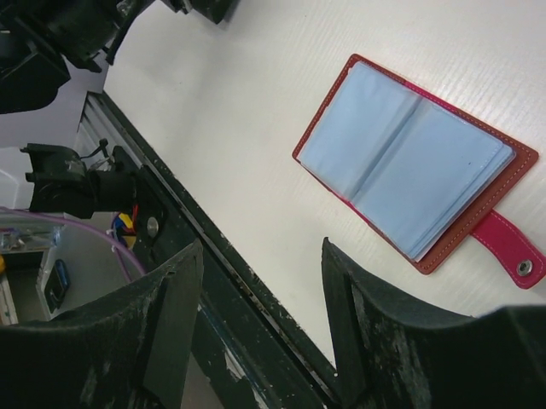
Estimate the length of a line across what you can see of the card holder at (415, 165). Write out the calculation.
Real size ≈ 10.1 cm
Edges: (353, 209), (448, 103)
Size in pixels = √((448 − 353)² + (209 − 103)²) = 142 px
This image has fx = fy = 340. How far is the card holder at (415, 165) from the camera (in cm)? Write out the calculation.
Depth = focal length × real size / size in pixels = 340 × 10.1 / 142 = 24.2 cm
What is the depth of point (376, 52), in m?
0.27
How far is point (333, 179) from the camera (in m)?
0.28
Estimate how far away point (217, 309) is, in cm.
39.3
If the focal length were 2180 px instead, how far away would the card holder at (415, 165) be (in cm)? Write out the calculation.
Depth = focal length × real size / size in pixels = 2180 × 10.1 / 142 = 155.1 cm
